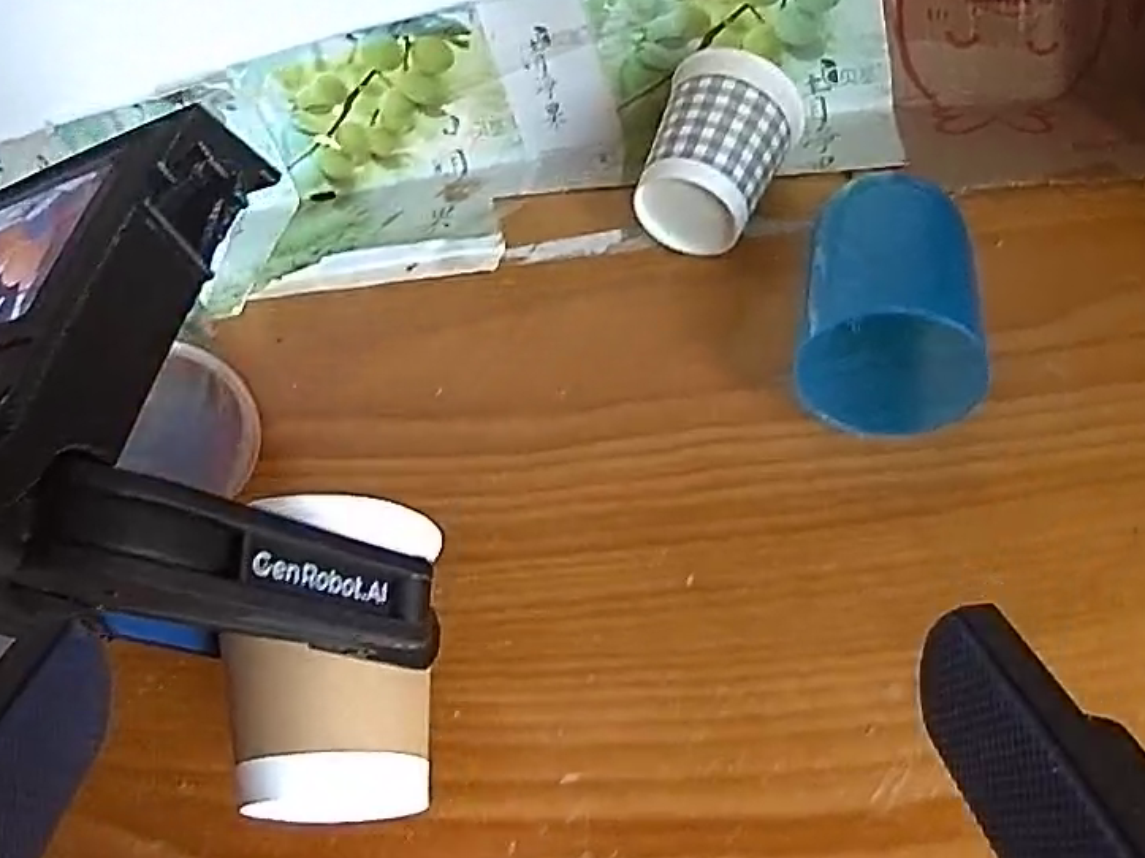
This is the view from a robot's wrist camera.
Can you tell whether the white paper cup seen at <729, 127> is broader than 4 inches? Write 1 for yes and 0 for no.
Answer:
0
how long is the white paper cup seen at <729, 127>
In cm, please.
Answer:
10.4 centimeters
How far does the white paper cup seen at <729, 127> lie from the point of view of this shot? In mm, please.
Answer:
438 millimeters
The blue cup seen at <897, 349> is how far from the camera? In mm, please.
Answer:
372 millimeters
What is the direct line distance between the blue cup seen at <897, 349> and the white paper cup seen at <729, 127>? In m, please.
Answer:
0.132 meters
